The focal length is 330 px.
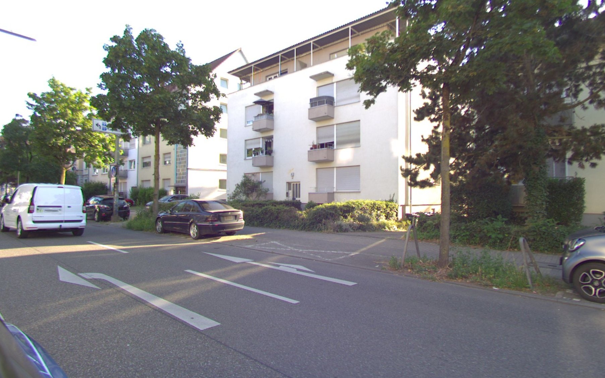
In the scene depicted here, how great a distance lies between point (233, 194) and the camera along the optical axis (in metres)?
27.0

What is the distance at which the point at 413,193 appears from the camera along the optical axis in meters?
20.8

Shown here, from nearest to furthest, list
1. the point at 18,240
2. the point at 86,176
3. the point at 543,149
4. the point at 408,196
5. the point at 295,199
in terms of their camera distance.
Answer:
the point at 543,149 < the point at 18,240 < the point at 408,196 < the point at 295,199 < the point at 86,176

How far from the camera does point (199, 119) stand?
13.8m

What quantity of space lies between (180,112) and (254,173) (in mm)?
13637

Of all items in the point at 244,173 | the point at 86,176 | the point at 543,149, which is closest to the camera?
the point at 543,149

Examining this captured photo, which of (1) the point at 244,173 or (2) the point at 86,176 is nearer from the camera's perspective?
(1) the point at 244,173

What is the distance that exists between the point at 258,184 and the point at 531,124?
21.3 m

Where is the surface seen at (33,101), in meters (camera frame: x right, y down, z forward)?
(-20.81, -6.57, 25.69)

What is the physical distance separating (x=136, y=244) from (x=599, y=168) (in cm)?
1750

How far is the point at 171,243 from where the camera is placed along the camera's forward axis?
10.7m

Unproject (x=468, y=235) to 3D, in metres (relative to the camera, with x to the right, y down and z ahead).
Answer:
(4.91, 1.34, 9.89)

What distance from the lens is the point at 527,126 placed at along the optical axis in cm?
760

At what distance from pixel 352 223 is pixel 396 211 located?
5.64m

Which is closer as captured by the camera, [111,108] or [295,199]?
[111,108]

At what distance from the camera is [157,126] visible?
15.4 meters

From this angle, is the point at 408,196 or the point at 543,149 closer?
the point at 543,149

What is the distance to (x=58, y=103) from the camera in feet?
83.4

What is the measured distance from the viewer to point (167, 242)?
10666 millimetres

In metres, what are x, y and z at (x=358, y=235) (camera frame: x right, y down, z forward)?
(2.03, 1.66, 12.22)

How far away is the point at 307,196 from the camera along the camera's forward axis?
2374cm

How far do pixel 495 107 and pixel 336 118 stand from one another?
13.0m

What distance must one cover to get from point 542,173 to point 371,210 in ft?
25.4
